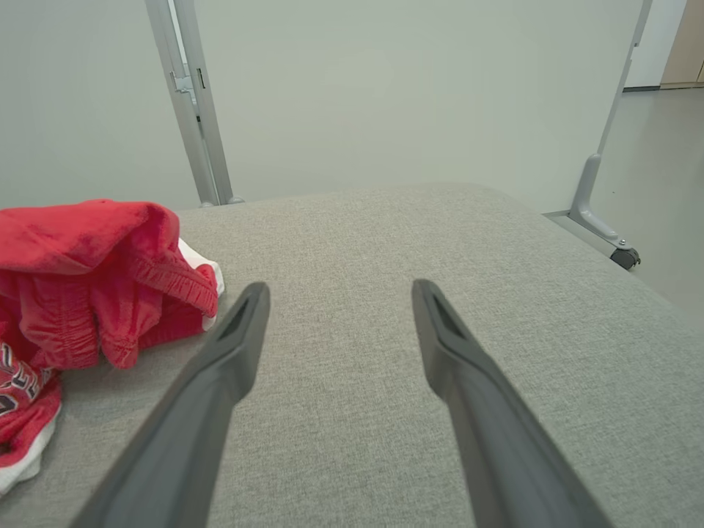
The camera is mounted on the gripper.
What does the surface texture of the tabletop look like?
It is covered in a fine, speckled grey texture that looks like woven fabric.

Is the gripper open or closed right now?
The gripper is open, with a clear gap between its two fingers.

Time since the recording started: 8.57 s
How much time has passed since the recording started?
8.57 s

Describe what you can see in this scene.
A gripper with two grey fingers is over a speckled grey surface, with crumpled red fabric with white edges on the left. Behind the surface are pale panels with metal frames, one of them standing on a foot with a dark caster. A bit of smooth floor shows on the right.

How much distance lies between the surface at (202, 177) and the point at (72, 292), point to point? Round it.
Roughly 58 cm

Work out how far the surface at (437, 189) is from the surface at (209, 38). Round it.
Roughly 44 cm

